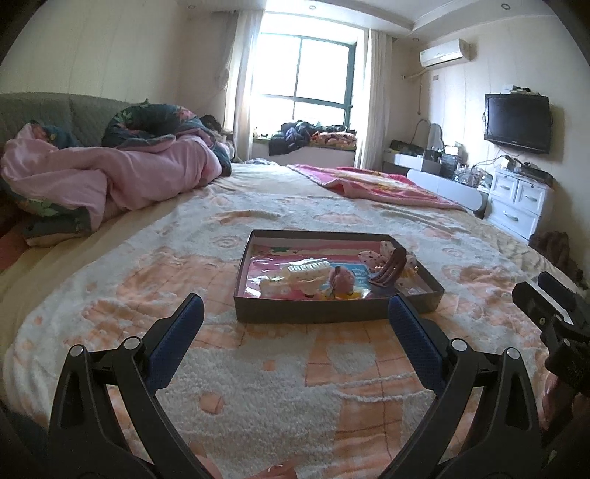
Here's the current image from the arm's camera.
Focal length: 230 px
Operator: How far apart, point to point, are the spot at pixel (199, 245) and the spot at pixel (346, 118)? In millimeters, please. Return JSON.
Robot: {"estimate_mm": 3552}
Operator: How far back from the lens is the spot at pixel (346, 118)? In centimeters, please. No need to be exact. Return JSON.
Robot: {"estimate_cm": 327}
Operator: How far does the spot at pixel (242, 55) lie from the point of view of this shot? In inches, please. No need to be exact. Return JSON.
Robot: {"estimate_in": 82}
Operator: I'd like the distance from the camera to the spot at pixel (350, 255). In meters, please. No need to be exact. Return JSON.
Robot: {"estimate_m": 0.46}
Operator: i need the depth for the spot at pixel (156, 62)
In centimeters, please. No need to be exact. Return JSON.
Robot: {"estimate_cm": 157}
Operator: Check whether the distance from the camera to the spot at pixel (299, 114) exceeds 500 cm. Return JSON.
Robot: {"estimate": false}
